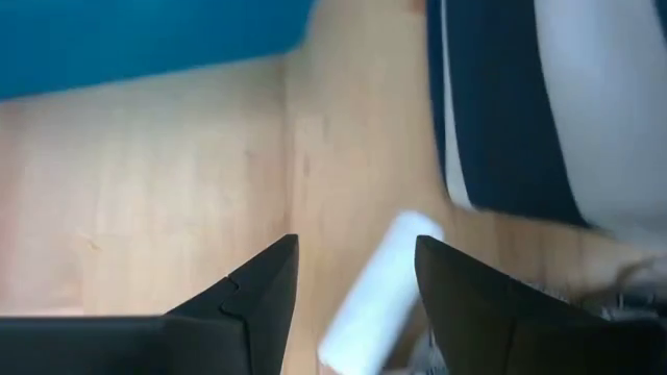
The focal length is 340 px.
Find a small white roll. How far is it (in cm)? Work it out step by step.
Pixel: (367, 326)
Edges: (357, 281), (410, 310)
Apparent span = √((410 - 357)² + (310 - 281)²) = 60 px
Actual span ≈ 3.1 cm
Distance from the camera = focal length · actual span / apparent span = 340 · 3.1 / 60 = 17.6 cm
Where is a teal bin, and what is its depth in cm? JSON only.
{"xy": [77, 43], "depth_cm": 12.7}
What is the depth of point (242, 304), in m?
0.06
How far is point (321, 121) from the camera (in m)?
0.18
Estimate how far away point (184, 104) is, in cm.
17.2
